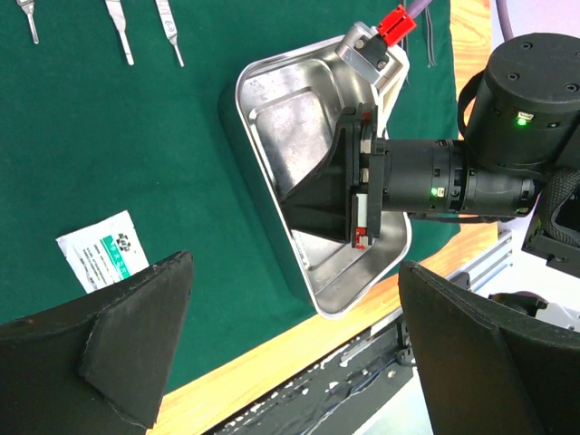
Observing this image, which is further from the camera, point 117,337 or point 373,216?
point 373,216

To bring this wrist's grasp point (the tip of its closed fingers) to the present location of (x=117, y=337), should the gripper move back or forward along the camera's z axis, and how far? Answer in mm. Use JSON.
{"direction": "back", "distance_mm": 61}

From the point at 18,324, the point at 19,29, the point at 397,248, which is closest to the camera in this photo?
the point at 18,324

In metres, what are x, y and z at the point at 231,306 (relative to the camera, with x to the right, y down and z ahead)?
(-0.057, 0.076, 0.313)

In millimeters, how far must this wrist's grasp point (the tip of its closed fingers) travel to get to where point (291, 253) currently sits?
164

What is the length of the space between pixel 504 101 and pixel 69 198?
268 mm

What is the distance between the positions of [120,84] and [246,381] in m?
0.27

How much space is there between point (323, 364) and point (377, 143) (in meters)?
0.27

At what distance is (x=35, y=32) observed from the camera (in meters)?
0.21

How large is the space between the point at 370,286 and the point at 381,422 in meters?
0.23

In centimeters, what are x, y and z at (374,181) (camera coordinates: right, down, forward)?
(5.5, -2.7, 24.5)

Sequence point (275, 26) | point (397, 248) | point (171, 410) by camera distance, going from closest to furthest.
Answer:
point (171, 410) → point (275, 26) → point (397, 248)

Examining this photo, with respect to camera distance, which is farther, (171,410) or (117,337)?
(171,410)

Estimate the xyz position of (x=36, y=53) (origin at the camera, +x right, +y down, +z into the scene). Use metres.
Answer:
(-0.159, -0.103, 0.214)

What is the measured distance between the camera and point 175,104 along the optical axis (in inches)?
10.61

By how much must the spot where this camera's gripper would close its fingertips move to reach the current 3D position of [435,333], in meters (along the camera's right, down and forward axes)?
(0.044, 0.016, -0.041)

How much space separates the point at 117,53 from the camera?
0.24m

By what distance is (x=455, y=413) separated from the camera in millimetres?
94

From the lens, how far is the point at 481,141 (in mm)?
218

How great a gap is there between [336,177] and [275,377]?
214 millimetres

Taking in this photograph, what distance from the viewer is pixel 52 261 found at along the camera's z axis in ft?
0.74

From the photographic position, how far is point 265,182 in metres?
0.29

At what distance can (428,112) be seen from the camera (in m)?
0.48

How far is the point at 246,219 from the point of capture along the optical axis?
1.043 ft

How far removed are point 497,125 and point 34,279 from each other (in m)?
0.29

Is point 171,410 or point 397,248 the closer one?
point 171,410

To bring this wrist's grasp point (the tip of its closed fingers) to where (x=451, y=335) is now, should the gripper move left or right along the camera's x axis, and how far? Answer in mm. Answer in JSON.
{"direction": "right", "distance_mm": 44}
